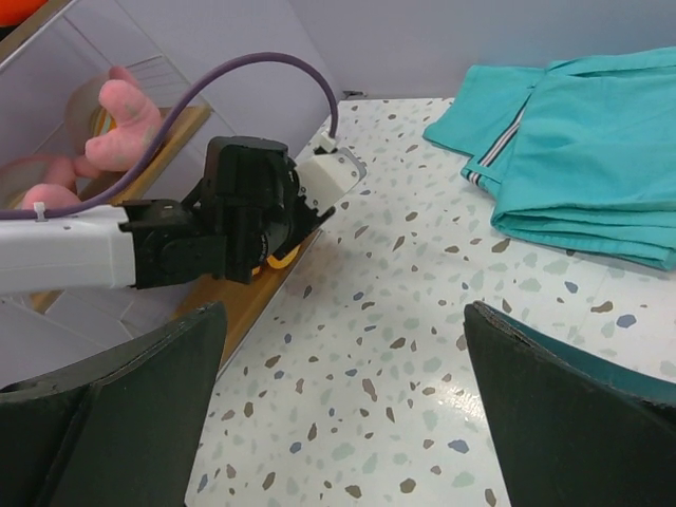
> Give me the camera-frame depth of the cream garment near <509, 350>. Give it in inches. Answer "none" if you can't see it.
none
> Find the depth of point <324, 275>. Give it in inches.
23.6
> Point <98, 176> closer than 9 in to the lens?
No.
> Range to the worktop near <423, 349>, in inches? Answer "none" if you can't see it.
17.9
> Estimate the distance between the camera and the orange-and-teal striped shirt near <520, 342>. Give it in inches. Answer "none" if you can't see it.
none
